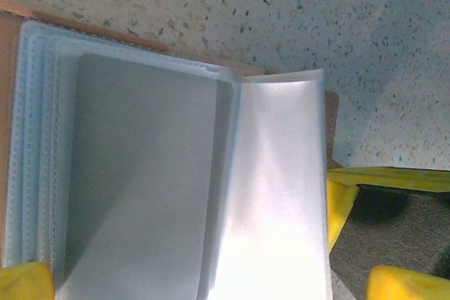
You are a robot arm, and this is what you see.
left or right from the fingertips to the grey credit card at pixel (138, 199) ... left
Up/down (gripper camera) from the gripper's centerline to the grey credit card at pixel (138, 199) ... up
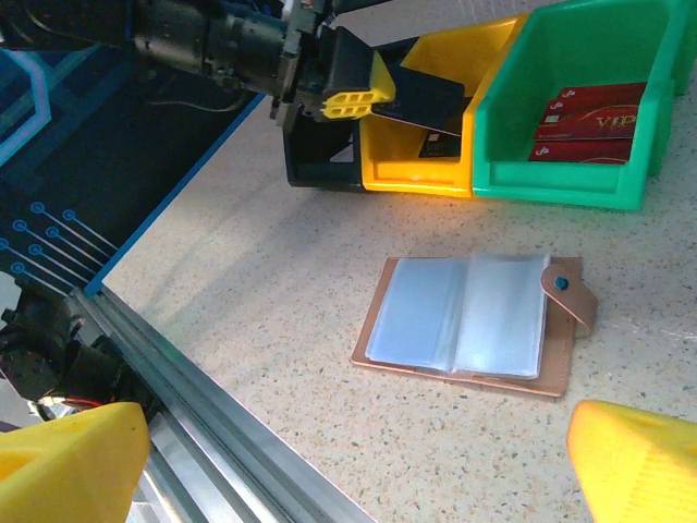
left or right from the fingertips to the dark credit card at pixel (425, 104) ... right
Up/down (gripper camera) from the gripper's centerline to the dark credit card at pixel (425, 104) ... up
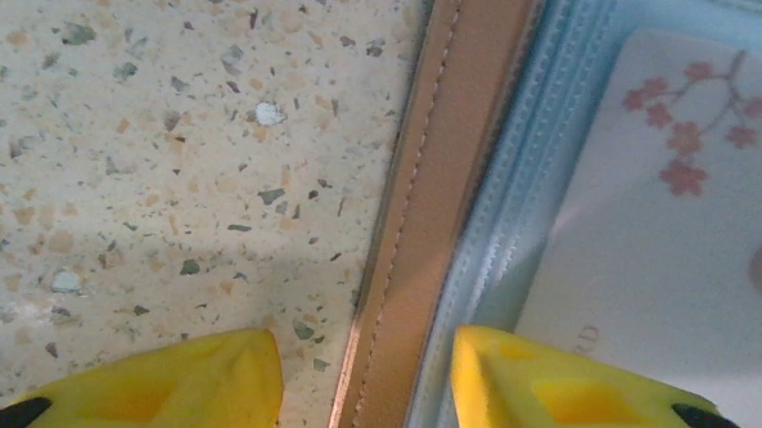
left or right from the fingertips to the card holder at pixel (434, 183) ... right
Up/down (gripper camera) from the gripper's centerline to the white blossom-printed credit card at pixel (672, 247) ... up
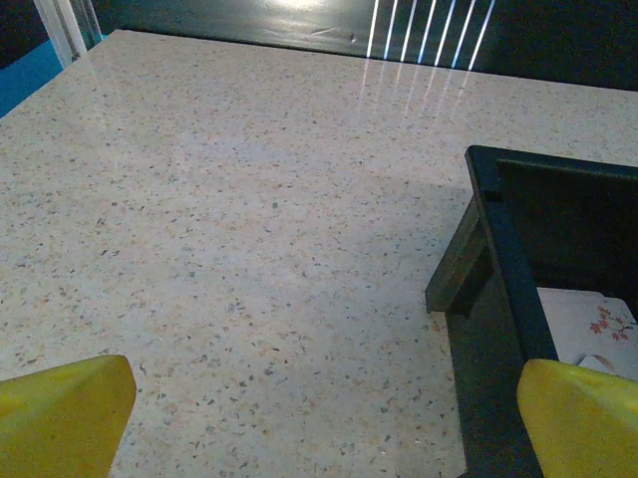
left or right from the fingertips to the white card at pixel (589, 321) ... right
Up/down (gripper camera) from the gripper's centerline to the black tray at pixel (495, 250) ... up
